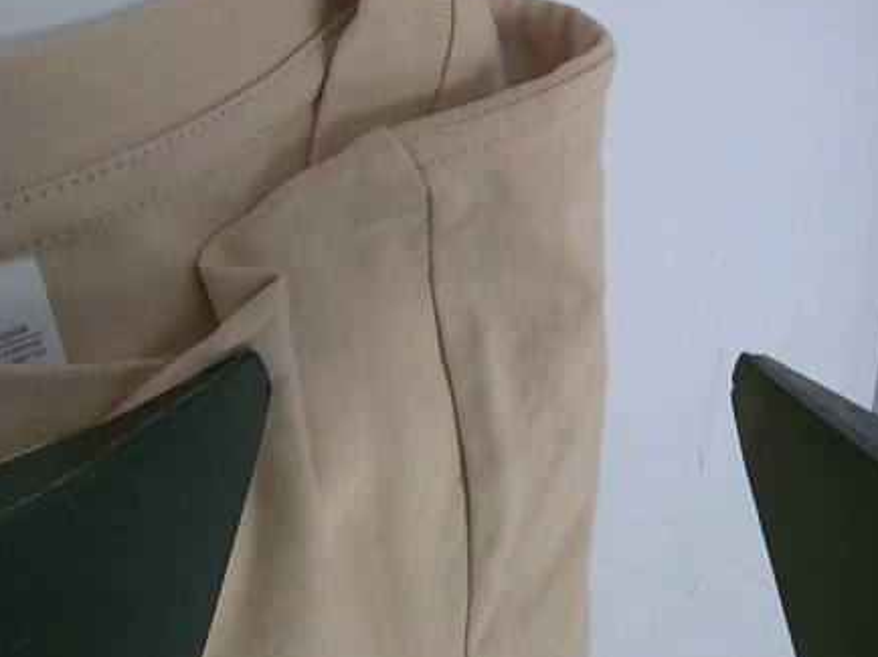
If a box is put right beside the collar at pixel column 520, row 116 on its right-hand side in the picture, is it horizontally closer to the folded shoulder at pixel column 379, row 449 than the collar at pixel column 520, row 116 is?
Answer:
no
Exchanging the collar at pixel column 520, row 116 with the folded shoulder at pixel column 379, row 449, does the folded shoulder at pixel column 379, row 449 travel toward the image's left or right side?
Answer:
right
